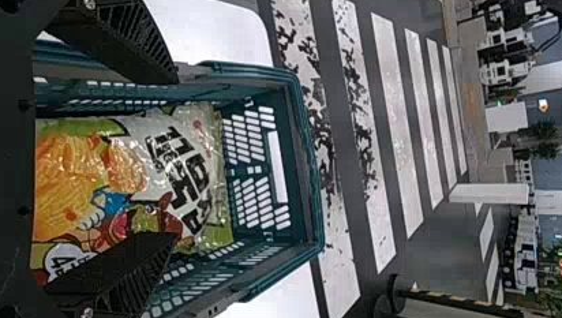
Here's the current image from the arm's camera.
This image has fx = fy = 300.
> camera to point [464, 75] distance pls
Close to 18.9 feet.
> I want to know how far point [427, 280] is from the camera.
I'd say 10.7 feet.
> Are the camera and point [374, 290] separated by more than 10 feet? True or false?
False.
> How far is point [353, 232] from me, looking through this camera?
I'd estimate 7.1 feet.
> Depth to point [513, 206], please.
It's about 36.2 feet away.
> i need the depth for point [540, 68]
35.2 feet or so.
